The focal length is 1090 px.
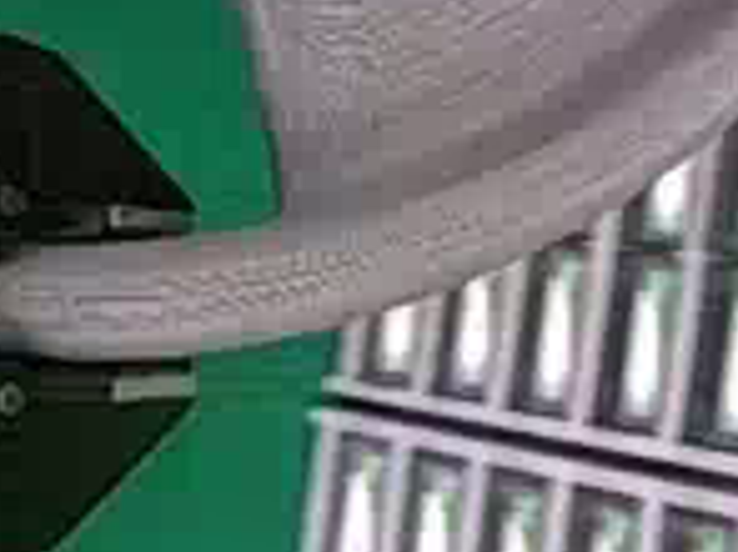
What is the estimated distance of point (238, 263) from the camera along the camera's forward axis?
12.5cm

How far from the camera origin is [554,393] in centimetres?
45.7

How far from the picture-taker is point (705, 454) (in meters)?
0.411

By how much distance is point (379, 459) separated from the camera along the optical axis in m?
0.503

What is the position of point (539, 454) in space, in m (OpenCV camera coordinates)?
(0.072, 0.075, 0.455)

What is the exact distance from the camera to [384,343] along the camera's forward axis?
51.7cm

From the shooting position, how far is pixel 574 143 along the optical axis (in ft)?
0.425

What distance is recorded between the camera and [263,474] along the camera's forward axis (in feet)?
1.700

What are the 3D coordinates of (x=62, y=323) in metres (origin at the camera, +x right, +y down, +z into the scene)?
(-0.031, 0.005, 0.125)

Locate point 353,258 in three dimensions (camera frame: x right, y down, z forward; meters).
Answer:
(-0.001, -0.002, 0.124)

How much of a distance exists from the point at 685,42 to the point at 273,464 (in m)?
0.412

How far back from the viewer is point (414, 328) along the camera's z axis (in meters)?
0.506

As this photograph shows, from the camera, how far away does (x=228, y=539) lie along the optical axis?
1.686 ft
